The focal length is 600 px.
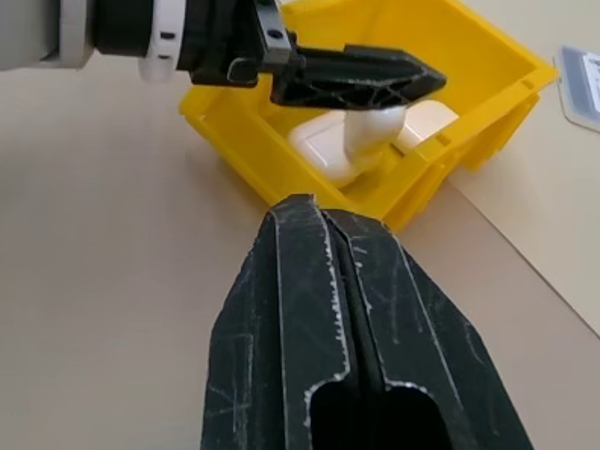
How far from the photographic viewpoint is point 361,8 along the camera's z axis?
332 mm

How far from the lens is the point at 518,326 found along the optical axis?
1.071 feet

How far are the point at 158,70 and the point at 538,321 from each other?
0.791 ft

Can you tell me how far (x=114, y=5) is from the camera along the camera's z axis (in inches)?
8.16

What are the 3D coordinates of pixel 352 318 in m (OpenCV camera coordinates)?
(0.006, 0.010, 0.066)

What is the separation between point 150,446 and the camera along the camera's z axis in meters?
0.233

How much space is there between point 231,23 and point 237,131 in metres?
0.067

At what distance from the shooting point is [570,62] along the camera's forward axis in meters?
0.502

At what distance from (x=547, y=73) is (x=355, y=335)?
314mm

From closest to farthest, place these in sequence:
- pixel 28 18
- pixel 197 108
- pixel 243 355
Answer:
1. pixel 243 355
2. pixel 28 18
3. pixel 197 108

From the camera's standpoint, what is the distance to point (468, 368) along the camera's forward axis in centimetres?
6.4

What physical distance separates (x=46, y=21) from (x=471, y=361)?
194mm

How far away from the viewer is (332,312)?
6.5 centimetres

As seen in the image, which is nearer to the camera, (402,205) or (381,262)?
(381,262)

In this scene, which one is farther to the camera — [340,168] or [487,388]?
[340,168]

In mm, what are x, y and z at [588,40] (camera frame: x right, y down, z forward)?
(265, -170, 547)

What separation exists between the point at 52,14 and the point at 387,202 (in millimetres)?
156

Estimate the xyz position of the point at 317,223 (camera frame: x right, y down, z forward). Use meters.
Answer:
(0.002, 0.000, 0.079)

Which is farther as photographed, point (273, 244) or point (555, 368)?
point (555, 368)

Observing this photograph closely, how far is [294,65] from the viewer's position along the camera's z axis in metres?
0.225

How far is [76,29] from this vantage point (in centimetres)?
20.7

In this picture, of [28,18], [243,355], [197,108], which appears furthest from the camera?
[197,108]

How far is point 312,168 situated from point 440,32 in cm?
13.9
